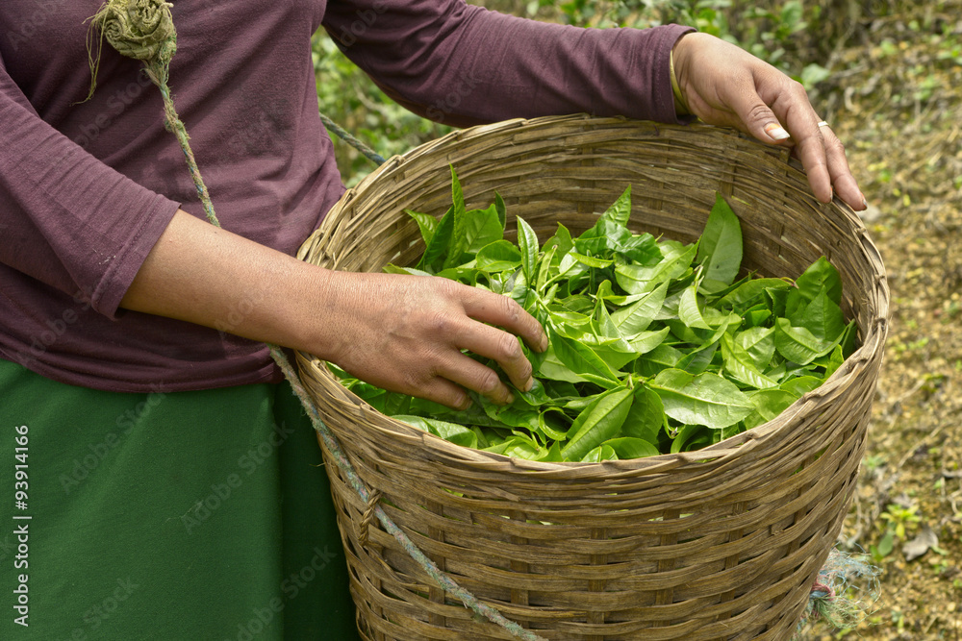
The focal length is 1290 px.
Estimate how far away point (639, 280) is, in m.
1.258
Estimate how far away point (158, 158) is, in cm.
112.4
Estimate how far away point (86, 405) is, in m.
1.115
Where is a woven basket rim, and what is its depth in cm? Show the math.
Position in the image: (623, 464)
Opposite edges: (301, 258), (878, 358)
Span in the image = √((878 - 301)² + (358 - 258)²) = 586 px
Actual span ≈ 44.0 cm
Depth = focal length × actual span / span in the image = 1290 × 44.0 / 586 = 96.9 cm
